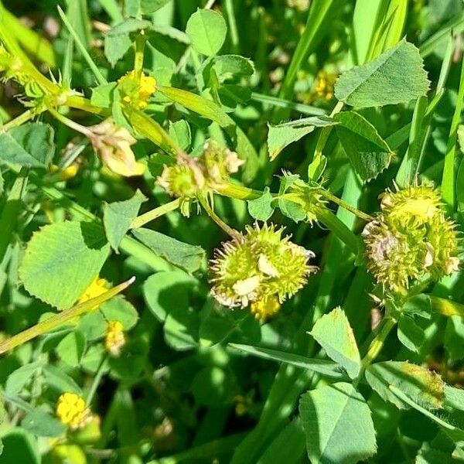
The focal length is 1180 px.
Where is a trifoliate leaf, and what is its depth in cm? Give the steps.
Pixel: (385, 79)
Opposite edges: (335, 95), (423, 66)
Size in pixels = √((423 - 335)² + (95 - 66)²) = 93 px
Real size ≈ 1.4 cm
Depth = focal length × real size / size in pixels = 1180 × 1.4 / 93 = 17.8 cm
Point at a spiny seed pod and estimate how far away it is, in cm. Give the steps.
Pixel: (411, 239)
Opposite edges: (395, 291), (427, 184)
Size in pixels = √((427 - 395)² + (291 - 184)²) = 112 px
Real size ≈ 1.6 cm
Depth = focal length × real size / size in pixels = 1180 × 1.6 / 112 = 16.9 cm
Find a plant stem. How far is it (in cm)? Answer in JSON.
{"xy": [378, 342], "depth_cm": 17.8}
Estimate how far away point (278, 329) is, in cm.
20.3
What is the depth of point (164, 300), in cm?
20.0
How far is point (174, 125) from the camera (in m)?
0.179
